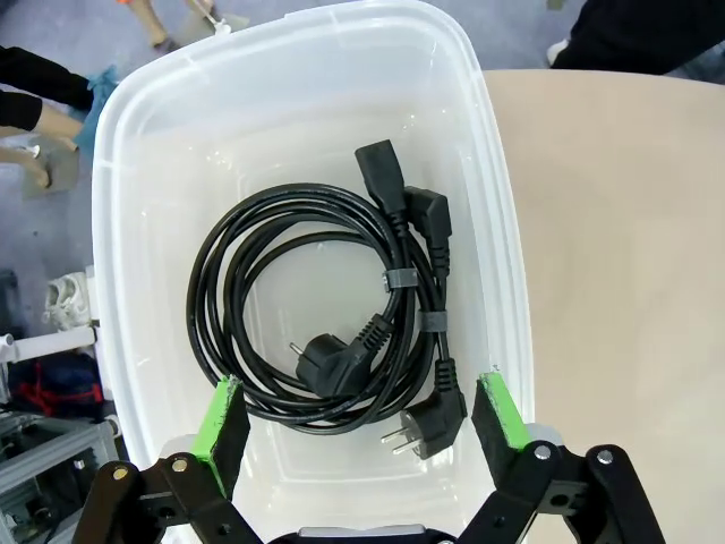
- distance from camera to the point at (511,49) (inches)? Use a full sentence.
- From the viewpoint of this photo, the point at (511,49) is 42.6 inches away.
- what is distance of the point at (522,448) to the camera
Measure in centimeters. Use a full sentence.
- The distance between the lens and the point at (522,448) is 9.6 centimeters.
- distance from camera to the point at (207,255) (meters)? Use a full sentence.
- The depth of the point at (207,255) is 0.262 meters.
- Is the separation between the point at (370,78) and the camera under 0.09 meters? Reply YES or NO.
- NO.
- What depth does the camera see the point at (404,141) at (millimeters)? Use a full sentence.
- The camera sees the point at (404,141) at a depth of 273 millimeters.
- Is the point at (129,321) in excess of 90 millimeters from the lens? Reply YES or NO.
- YES.
